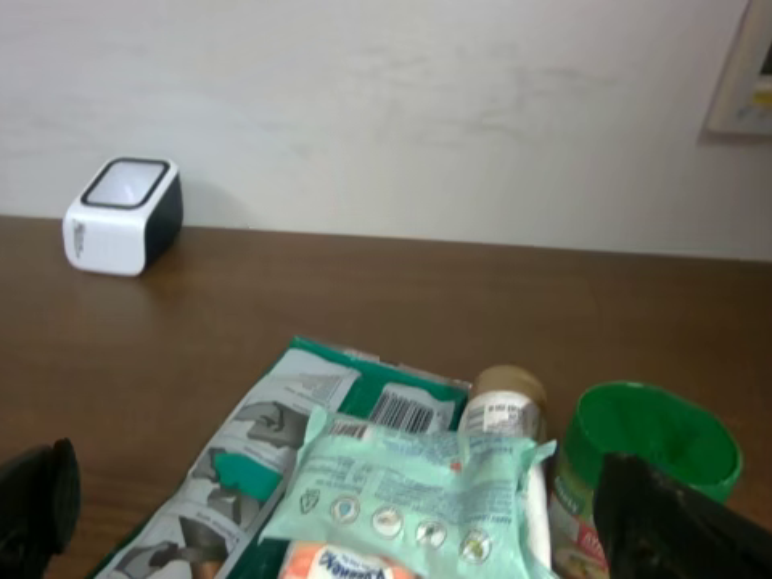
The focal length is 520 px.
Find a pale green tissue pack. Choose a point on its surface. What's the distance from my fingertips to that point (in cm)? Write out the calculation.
Where the fingertips would meet: at (322, 479), depth ≈ 9.5 cm
Pale green tissue pack: at (401, 496), depth ≈ 22.9 cm
Forward = object depth - fingertip depth = 22.9 - 9.5 = 13.4 cm
Right of the fingertips ≈ 3.4 cm
Down from the fingertips ≈ 5.7 cm
Total distance = √(forward² + right² + down²) = √(13.4² + 3.4² + 5.7²) = 15.0 cm
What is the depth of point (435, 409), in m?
0.34
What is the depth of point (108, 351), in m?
0.42
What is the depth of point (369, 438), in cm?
25.7
